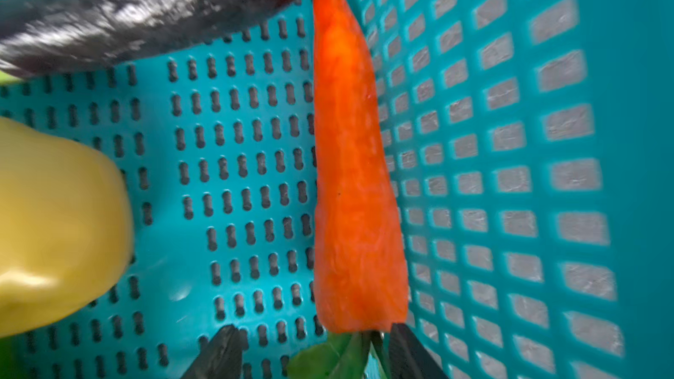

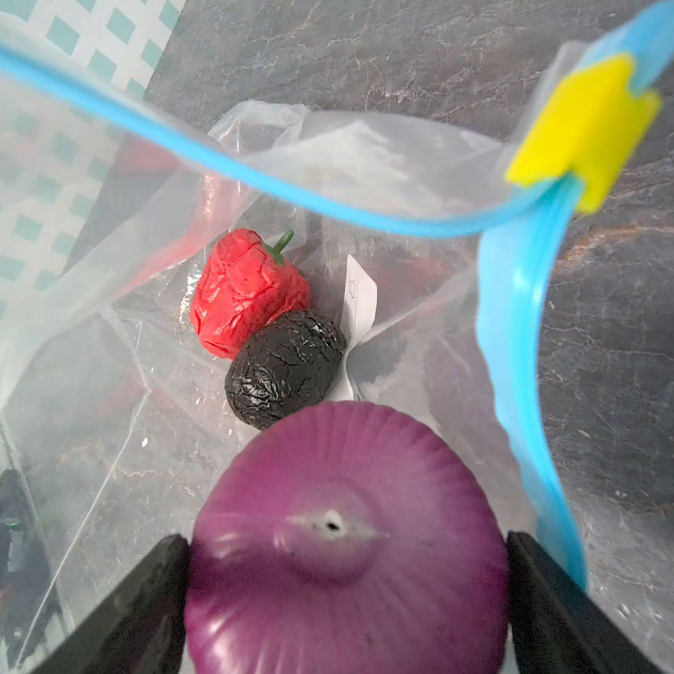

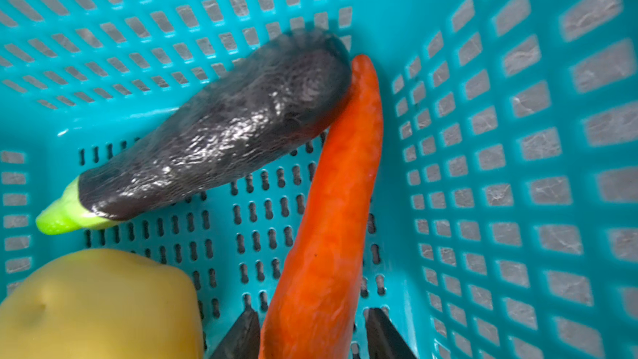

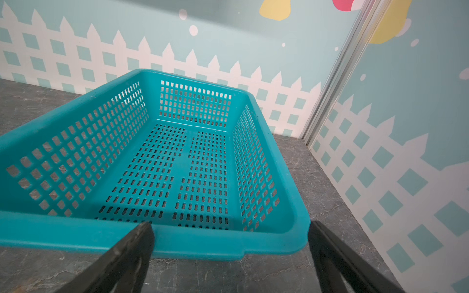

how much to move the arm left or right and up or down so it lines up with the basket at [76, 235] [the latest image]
8.7 centimetres to the left, then 0.1 centimetres down

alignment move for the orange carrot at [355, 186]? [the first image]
1.7 centimetres to the right, then 3.7 centimetres up

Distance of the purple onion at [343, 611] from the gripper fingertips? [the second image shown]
About 2.1 centimetres

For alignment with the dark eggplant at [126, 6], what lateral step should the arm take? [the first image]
6.6 centimetres to the left

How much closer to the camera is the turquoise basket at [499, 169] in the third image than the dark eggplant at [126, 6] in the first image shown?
3.1 centimetres

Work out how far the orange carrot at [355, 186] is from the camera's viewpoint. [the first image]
About 11.0 centimetres

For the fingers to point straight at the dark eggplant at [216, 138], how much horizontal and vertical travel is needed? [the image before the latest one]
3.9 centimetres to the left, then 5.9 centimetres up

